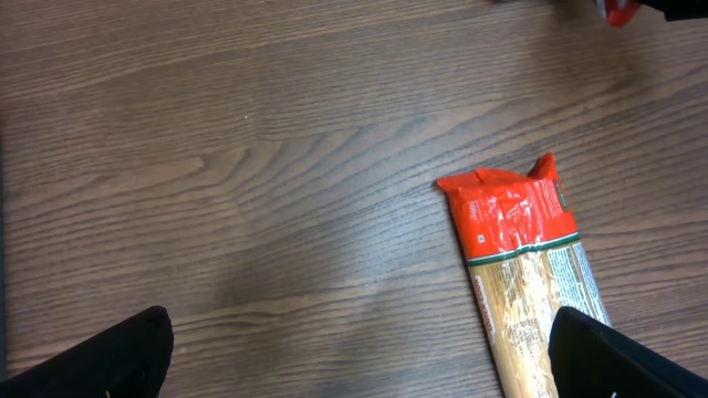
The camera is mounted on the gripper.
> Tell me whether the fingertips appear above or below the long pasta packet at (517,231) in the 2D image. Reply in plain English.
In the 2D image, the fingertips are below the long pasta packet at (517,231).
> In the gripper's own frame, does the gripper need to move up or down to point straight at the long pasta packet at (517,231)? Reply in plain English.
For pointing at the long pasta packet at (517,231), the required vertical shift in gripper coordinates is down.
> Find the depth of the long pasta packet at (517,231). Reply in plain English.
The long pasta packet sits 9.9 in from the camera.
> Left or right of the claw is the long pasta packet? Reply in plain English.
From the hand's current position, the long pasta packet is to the right.
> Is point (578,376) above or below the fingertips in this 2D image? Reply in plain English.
In the 2D image, point (578,376) is below the fingertips.
